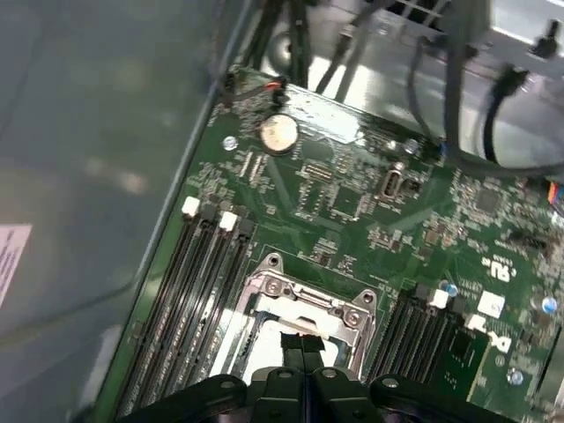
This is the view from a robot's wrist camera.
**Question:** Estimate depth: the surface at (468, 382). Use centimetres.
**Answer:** 16.4

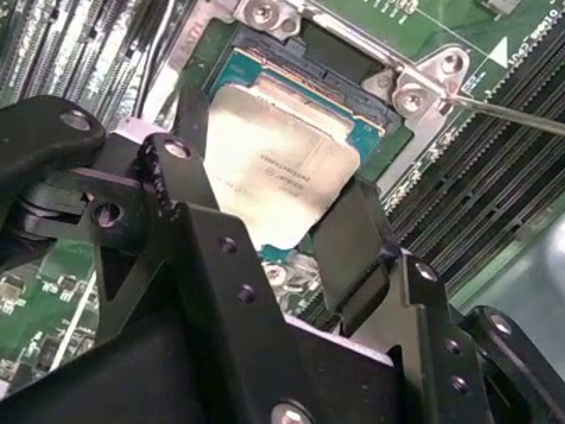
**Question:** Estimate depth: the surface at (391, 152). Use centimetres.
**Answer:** 16.4

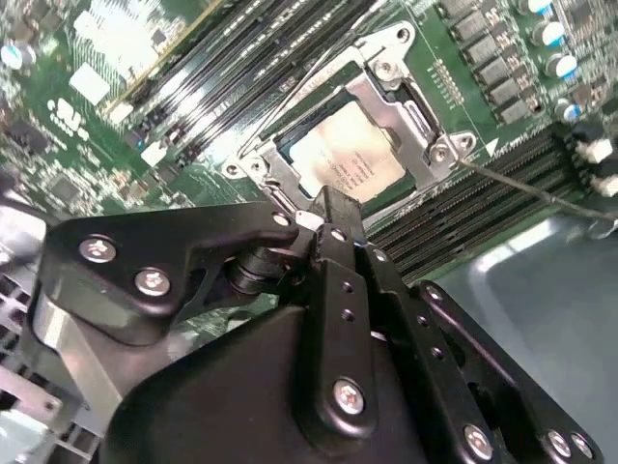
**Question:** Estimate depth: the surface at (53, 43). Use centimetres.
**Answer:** 15.5

